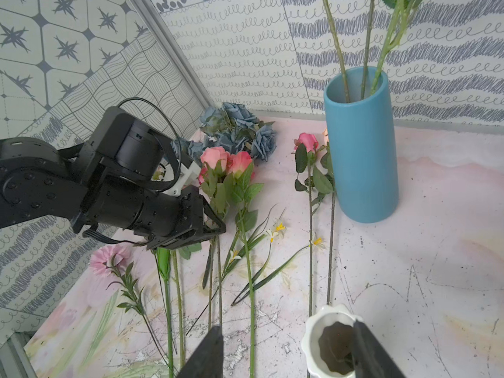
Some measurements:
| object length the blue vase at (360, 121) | 8in |
